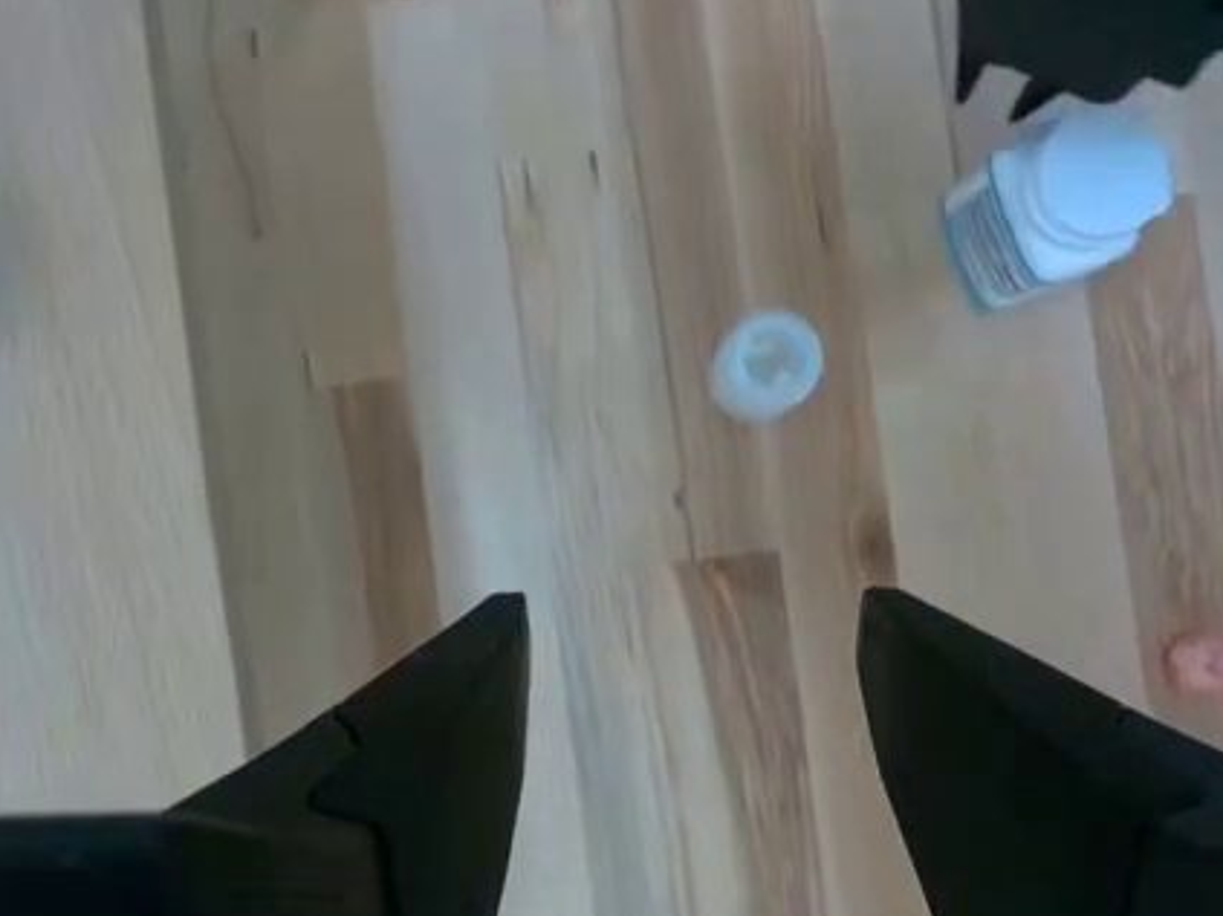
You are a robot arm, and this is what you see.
[request] 1 in of clearance, enough for the small white-capped medicine bottle at column 1050, row 212? True or false?
[reply] False.
[request] Actual length of the small white-capped medicine bottle at column 1050, row 212, please.
[reply] 3.1 in.
[request] In this picture, how far from the camera is the small white-capped medicine bottle at column 1050, row 212?
[reply] 11.1 in.
